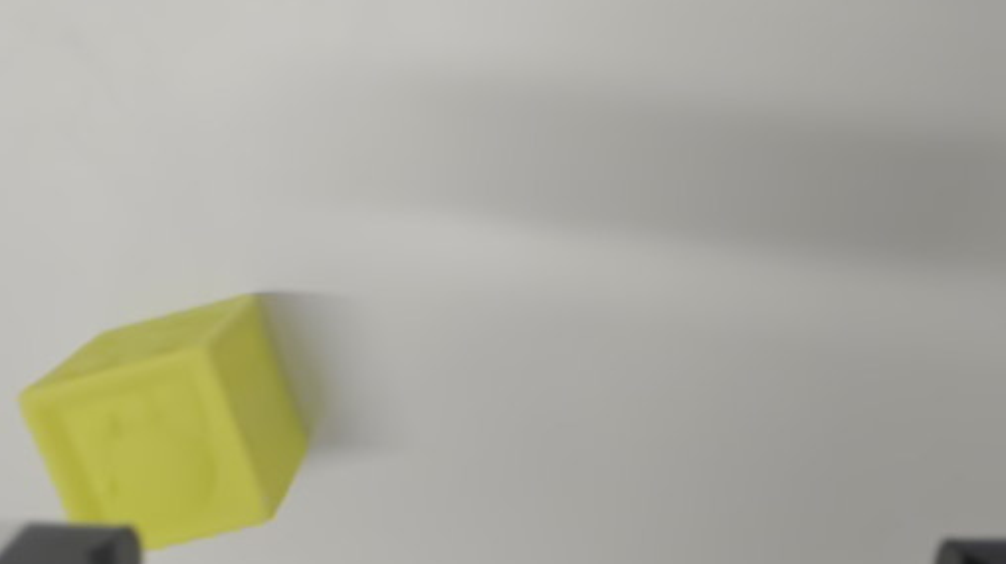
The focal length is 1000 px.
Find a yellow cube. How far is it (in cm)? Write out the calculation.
Location: (167, 424)
Edges: (50, 472), (288, 391)
Span in the image = sqrt((288 - 50)**2 + (472 - 391)**2) = 251 px
Actual span ~ 7.0 cm
Distance = focal length * actual span / span in the image = 1000 * 7.0 / 251 = 27.9 cm
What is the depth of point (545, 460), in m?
0.33
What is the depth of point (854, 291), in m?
0.32
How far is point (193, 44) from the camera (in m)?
0.29
